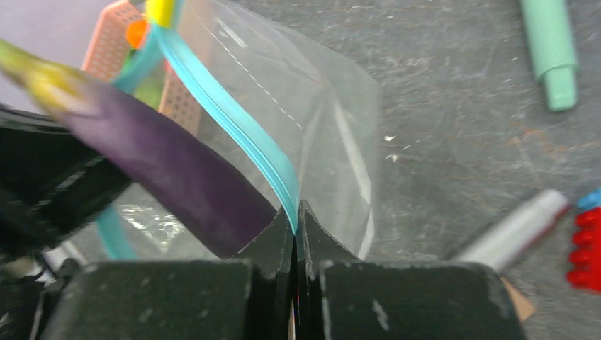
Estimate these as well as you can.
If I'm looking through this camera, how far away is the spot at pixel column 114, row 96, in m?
0.143 meters
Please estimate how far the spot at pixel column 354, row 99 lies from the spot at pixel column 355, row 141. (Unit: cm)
5.8 centimeters
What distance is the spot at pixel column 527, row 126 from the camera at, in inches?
11.8 inches
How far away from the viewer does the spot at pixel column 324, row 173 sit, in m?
0.366 meters
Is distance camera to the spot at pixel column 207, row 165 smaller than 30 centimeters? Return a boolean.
True
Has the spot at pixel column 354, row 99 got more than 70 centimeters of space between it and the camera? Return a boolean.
False
